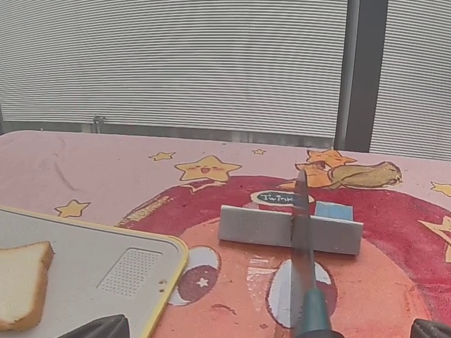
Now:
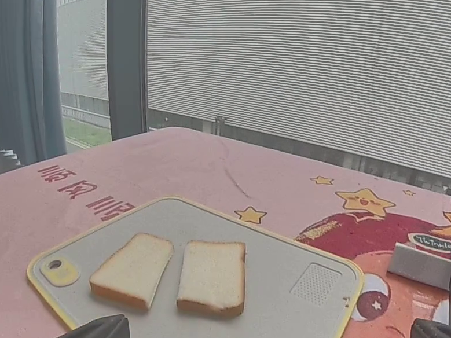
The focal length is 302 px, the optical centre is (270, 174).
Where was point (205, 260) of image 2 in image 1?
[3, 269]
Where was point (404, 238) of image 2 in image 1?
[246, 199]
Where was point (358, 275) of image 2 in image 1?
[181, 251]
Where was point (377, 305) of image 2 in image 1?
[203, 282]
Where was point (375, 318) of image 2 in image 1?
[199, 297]
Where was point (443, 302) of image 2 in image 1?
[285, 262]
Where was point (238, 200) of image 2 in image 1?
[62, 196]
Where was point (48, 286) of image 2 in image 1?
out of view
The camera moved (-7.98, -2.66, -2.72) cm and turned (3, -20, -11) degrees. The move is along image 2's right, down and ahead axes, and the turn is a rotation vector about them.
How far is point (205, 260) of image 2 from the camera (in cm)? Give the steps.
In image 1: (3, 269)
Lens distortion: too large to triangulate
Depth by eye ≈ 25.1 cm
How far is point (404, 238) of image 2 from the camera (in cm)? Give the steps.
In image 1: (246, 199)
Lens distortion: too large to triangulate
Depth by eye ≈ 33.3 cm
